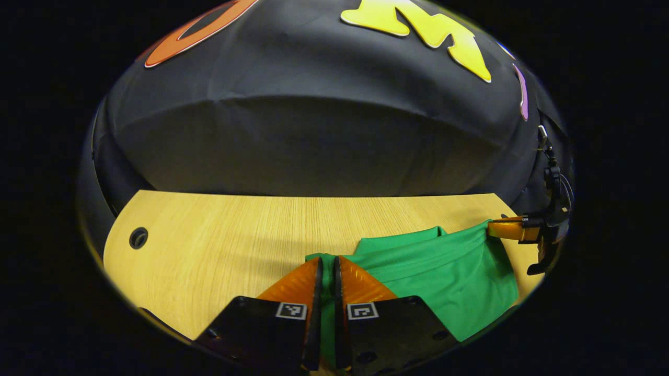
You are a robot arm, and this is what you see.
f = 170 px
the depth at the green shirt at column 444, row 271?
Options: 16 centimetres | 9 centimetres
16 centimetres
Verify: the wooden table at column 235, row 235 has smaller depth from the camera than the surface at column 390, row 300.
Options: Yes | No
No
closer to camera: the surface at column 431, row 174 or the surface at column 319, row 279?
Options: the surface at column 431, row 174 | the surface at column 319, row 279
the surface at column 319, row 279
